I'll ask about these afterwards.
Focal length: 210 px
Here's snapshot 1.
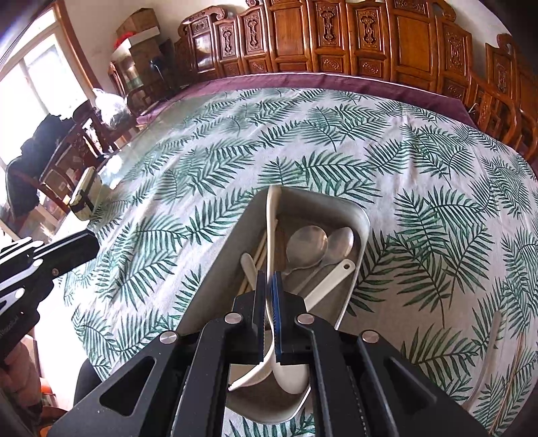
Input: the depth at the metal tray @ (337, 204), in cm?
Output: about 19.6 centimeters
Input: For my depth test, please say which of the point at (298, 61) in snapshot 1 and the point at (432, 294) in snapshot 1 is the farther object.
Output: the point at (298, 61) in snapshot 1
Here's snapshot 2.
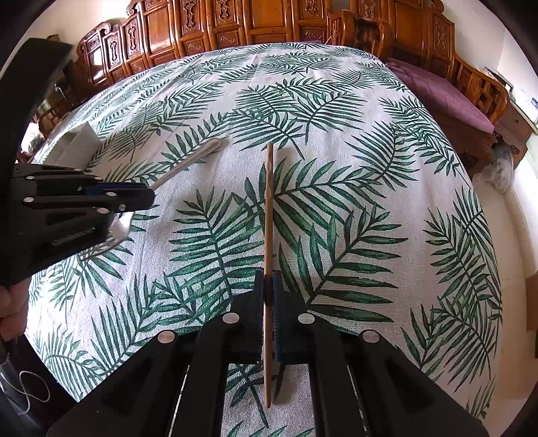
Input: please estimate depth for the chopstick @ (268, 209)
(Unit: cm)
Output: about 15.3 centimeters
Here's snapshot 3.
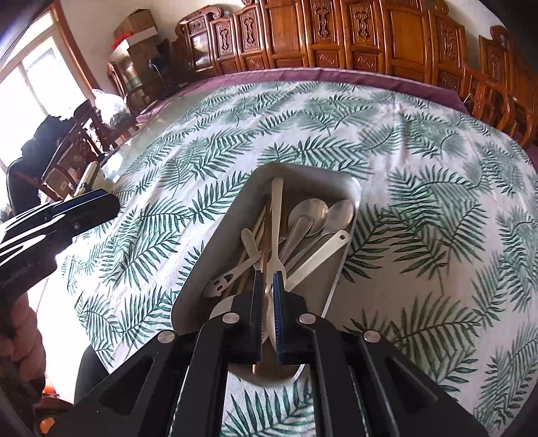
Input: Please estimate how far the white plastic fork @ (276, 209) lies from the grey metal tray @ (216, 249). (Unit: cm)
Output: about 8.0 centimeters
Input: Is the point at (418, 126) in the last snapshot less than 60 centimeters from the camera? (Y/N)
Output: Y
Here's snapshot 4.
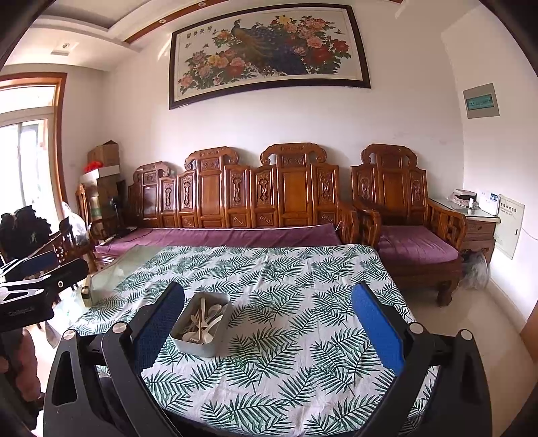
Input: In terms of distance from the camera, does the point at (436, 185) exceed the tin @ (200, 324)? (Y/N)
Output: Y
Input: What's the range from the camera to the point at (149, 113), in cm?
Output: about 166.3 centimeters
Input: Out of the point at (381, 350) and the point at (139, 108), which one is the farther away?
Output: the point at (139, 108)
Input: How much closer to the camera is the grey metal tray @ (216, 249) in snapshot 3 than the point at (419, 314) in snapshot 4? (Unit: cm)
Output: 80.3 centimeters
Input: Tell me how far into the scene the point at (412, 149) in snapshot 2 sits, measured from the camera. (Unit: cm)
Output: about 18.1 centimeters
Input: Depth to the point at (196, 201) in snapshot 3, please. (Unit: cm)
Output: about 31.0 centimeters
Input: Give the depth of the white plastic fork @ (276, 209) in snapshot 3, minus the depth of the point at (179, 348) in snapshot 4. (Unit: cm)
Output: -19.9 centimeters
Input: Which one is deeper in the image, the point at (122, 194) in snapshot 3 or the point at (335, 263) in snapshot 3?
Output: the point at (122, 194) in snapshot 3
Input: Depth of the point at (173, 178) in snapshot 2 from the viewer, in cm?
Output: about 18.3 centimeters
